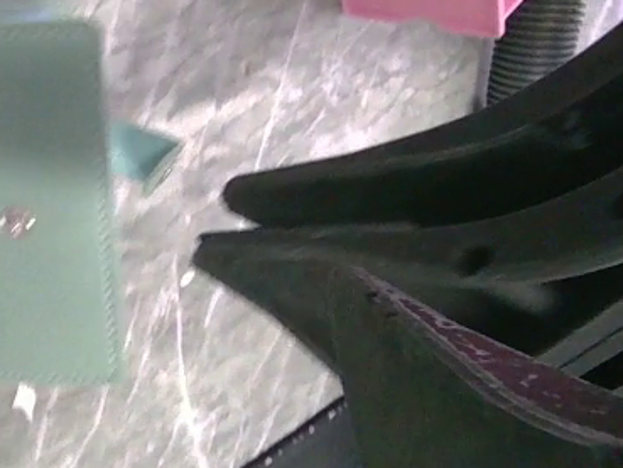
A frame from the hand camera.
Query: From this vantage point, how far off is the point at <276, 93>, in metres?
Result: 0.330 metres, roughly.
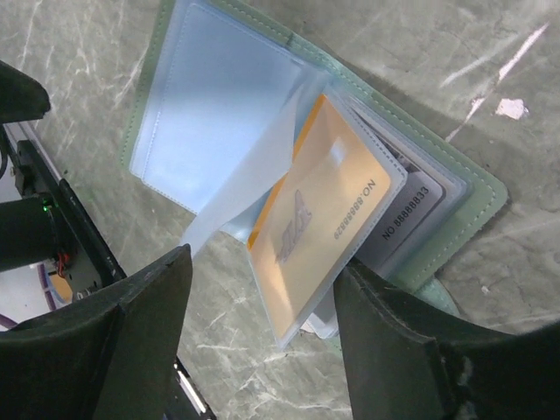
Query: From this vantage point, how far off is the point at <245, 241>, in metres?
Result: 0.190 metres, roughly.
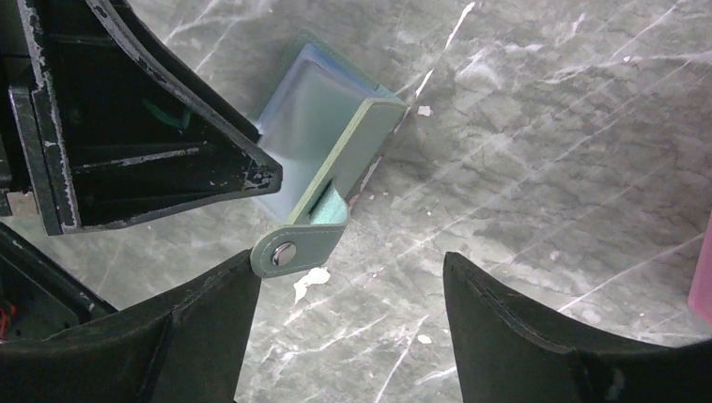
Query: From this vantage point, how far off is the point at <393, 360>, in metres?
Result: 0.267 metres, roughly.
